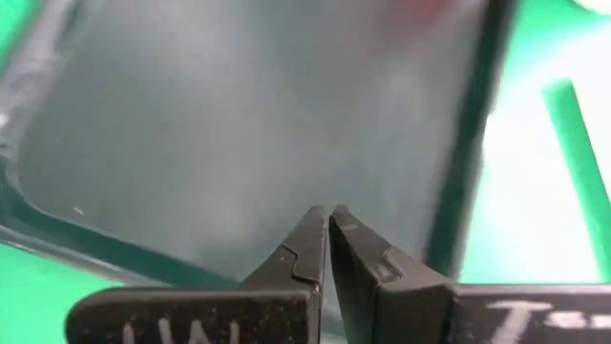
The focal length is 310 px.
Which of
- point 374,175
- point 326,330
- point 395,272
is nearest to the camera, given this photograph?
point 395,272

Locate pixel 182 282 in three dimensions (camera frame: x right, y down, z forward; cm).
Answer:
(-8.1, 7.6, 20.9)

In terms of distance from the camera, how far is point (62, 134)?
22.4 cm

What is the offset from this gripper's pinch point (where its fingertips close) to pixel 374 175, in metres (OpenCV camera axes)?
(0.043, -0.015, 0.123)

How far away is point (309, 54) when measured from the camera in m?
0.25

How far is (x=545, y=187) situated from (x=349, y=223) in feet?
0.78

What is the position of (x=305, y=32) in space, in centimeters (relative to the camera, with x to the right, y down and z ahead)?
(0.3, -11.2, 25.3)

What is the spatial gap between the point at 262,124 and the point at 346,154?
67mm

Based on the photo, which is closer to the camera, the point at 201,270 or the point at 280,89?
the point at 201,270

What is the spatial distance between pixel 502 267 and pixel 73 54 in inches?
14.23

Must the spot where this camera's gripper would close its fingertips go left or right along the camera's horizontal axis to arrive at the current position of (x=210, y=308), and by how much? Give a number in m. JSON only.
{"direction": "left", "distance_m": 0.021}

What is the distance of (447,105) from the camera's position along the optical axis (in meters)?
0.25

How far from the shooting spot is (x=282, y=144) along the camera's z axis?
23.3 centimetres

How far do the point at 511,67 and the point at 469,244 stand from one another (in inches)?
6.16

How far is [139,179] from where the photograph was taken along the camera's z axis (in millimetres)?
222

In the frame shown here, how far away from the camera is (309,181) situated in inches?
9.01

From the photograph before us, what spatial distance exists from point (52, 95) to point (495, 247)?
0.35 meters

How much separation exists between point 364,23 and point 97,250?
0.860 ft

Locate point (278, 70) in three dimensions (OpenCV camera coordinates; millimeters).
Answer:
(-19, -78, 245)

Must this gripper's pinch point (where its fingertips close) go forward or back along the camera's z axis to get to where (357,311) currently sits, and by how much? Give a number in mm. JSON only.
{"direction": "back", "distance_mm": 37}

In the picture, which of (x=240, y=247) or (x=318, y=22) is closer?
(x=240, y=247)

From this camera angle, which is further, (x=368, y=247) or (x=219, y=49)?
(x=219, y=49)

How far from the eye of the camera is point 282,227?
22.1 centimetres

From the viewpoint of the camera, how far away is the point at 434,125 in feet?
0.80

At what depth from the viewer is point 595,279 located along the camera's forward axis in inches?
9.30

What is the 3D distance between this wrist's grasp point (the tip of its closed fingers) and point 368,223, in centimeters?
12.0

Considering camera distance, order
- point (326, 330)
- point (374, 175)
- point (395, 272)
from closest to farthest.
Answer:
1. point (395, 272)
2. point (326, 330)
3. point (374, 175)
